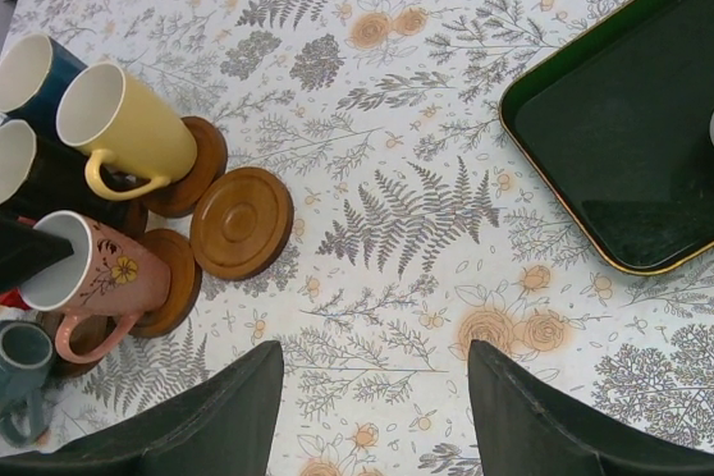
[request] Which direction, right or left, would a robot push the brown coaster at 243,216 to get it to the grey-blue cup at 10,351?
[A] left [B] right
[reply] A
[request] To get to the grey-blue cup at 10,351, does the brown coaster at 243,216 need to travel up or down in the frame?
[A] up [B] down
[reply] B
[request] Is the brown coaster at 243,216 narrow enough for gripper fingers that max out at 200 mm?
[A] Yes [B] No
[reply] A
